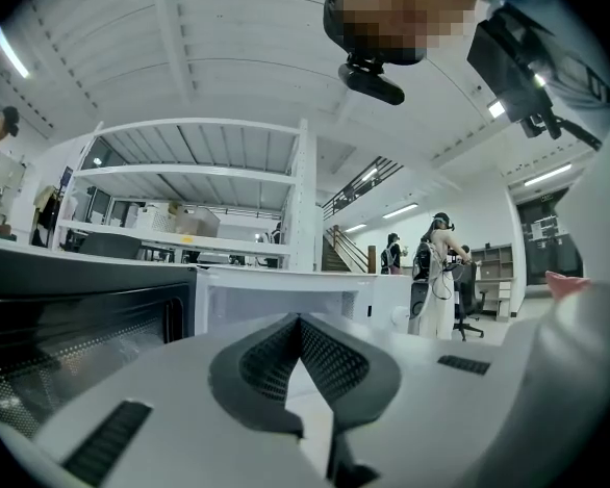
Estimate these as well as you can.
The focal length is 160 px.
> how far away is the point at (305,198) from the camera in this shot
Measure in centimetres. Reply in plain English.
The z-distance from the camera to the point at (305,198) is 138.0 centimeters.
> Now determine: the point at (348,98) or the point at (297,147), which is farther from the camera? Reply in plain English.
Checking the point at (348,98) against the point at (297,147), the farther from the camera turns out to be the point at (348,98).
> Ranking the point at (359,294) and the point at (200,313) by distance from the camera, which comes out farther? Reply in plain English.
Of the two, the point at (359,294) and the point at (200,313), the farther is the point at (359,294).
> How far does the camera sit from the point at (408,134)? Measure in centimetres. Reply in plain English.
The z-distance from the camera to the point at (408,134) is 182.9 centimeters.
